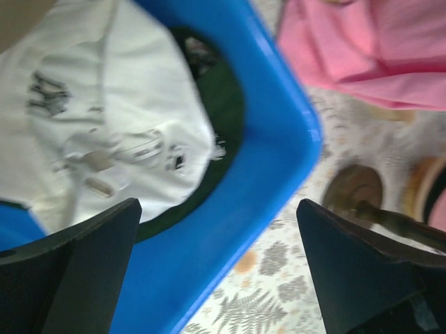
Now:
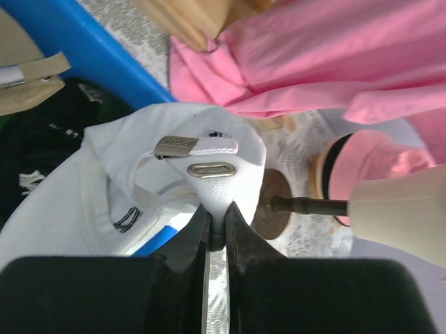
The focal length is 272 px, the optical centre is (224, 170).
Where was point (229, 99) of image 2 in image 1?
[347, 75]
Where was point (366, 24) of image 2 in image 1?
out of view
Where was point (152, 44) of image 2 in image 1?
out of view
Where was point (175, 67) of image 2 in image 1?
[291, 19]
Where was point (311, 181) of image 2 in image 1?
[411, 190]
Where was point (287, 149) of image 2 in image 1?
[393, 145]
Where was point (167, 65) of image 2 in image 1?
[280, 15]
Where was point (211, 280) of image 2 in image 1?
[266, 275]
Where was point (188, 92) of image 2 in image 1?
[297, 56]
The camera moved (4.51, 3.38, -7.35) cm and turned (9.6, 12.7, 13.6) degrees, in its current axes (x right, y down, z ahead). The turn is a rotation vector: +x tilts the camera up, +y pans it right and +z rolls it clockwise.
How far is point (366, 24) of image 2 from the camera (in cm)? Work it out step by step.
Same point in image 1: out of view, so can't triangulate
Depth by eye ≈ 35.0 cm
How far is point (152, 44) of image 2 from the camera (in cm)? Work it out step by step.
Same point in image 1: out of view, so can't triangulate
Depth by eye ≈ 42.8 cm
